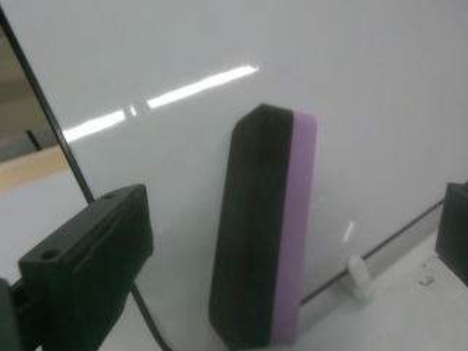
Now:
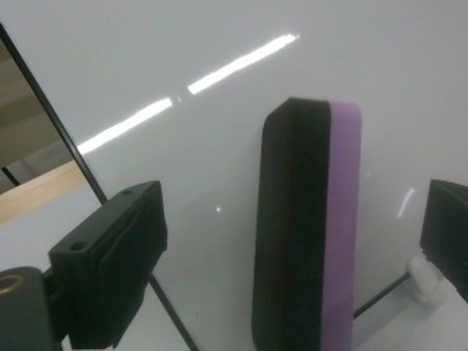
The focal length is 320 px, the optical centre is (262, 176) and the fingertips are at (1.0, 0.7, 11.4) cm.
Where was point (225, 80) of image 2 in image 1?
[198, 94]
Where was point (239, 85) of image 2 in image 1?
[212, 99]
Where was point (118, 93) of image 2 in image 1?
[106, 91]
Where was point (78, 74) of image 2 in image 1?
[72, 69]
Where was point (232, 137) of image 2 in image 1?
[202, 141]
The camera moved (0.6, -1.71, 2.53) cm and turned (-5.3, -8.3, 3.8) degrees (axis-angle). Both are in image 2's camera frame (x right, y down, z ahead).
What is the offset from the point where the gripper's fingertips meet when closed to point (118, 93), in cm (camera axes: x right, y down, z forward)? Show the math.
Match in image 1: (106, 91)
Lens distortion: small
Corrected for the turn = (106, 91) rotated by (5.3, 8.3, -3.8) degrees = (151, 73)
Shift in x = 151 − 118 = 33 px
Pixels from centre = 151 − 262 = -111 px
Depth = (focal length × move right − pixels from centre × move ahead) / shift = (320 × 0.6 − (-111) × 2.53) / 33 = (192 − (-280.83)) / 33 = 472.83 / 33 = 14.3 cm
Right of the camera = (x − centre x) × depth / focal length = (118 − 262) × 14.3 / 320 = -6.4 cm
Down from the camera = (y − centre y) × depth / focal length = (93 − 176) × 14.3 / 320 = -3.7 cm
From the fingertips = (right, down, depth) − fingertips = (-6.4, -3.7, 14.3) − (1.0, 0.7, 11.4) = (-7.4, -4.4, 2.9) cm
Would the fingertips close on that exact spot? no
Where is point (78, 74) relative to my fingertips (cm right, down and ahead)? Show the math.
Match in image 1: (72, 69)
Lens distortion: small
Corrected for the turn = (72, 69) rotated by (5.3, 8.3, -3.8) degrees = (118, 55)
Shift in x = 118 − 78 = 40 px
Pixels from centre = 118 − 262 = -144 px
Depth = (focal length × move right − pixels from centre × move ahead) / shift = (320 × 0.6 − (-144) × 2.53) / 40 = (192 − (-364.32)) / 40 = 556.32 / 40 = 13.9 cm
Right of the camera = (x − centre x) × depth / focal length = (78 − 262) × 13.9 / 320 = -8.0 cm
Down from the camera = (y − centre y) × depth / focal length = (74 − 176) × 13.9 / 320 = -4.4 cm
From the fingertips = (right, down, depth) − fingertips = (-8.0, -4.4, 13.9) − (1.0, 0.7, 11.4) = (-9.0, -5.1, 2.5) cm
Would the fingertips close on that exact spot? no
